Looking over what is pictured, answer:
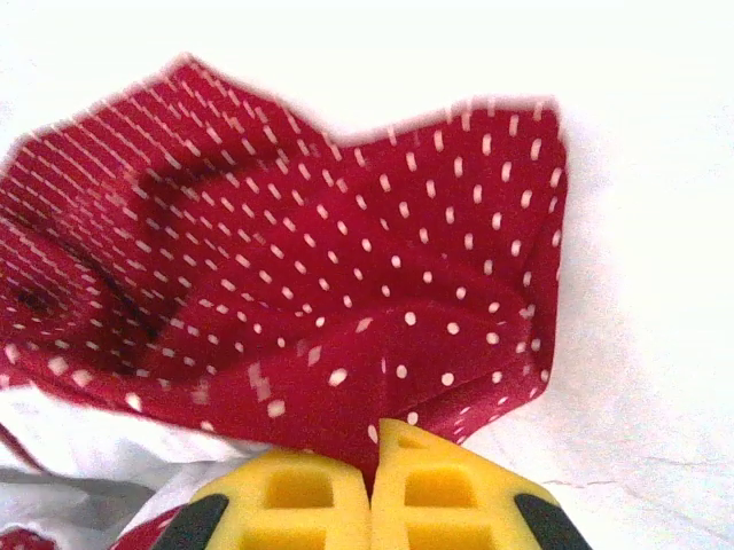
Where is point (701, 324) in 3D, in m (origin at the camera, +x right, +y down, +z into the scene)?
(0.128, 0.018, 0.168)

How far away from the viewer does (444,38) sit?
8.10 inches

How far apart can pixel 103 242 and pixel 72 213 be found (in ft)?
0.099

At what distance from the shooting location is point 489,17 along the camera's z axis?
7.78 inches

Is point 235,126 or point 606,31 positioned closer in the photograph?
point 606,31

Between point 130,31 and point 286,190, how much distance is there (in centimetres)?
17.3

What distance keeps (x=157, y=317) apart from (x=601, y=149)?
9.43 inches

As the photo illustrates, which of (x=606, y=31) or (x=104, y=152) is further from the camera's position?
(x=104, y=152)

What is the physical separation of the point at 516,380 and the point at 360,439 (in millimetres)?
125

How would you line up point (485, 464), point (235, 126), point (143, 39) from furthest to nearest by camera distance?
point (143, 39) > point (235, 126) > point (485, 464)

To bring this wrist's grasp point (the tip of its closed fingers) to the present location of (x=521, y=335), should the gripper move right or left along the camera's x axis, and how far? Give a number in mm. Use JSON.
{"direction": "right", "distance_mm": 64}

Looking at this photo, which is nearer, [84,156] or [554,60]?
[554,60]

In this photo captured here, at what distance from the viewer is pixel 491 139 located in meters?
0.188

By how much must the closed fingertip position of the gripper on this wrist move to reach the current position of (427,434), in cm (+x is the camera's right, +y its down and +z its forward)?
(1.1, -0.6, -1.0)

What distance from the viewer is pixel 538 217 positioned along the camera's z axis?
0.608 feet

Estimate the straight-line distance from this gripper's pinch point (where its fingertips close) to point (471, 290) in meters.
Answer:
0.112

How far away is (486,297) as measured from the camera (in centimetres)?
18.9

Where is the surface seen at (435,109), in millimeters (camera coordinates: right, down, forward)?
(34, -78, 208)

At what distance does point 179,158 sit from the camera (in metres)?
0.248

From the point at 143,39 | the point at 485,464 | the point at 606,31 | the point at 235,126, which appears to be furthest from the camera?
the point at 143,39

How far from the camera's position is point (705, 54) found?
0.544ft

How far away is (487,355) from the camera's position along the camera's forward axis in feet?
0.604

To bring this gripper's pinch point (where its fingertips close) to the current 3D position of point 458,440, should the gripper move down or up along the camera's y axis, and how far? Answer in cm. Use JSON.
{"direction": "down", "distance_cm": 3.7}

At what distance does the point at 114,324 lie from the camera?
25.2 centimetres

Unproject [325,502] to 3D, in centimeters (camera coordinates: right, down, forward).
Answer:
(-0.6, 3.6, 7.1)

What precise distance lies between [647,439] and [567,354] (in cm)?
4.3

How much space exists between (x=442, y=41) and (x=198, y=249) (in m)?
0.162
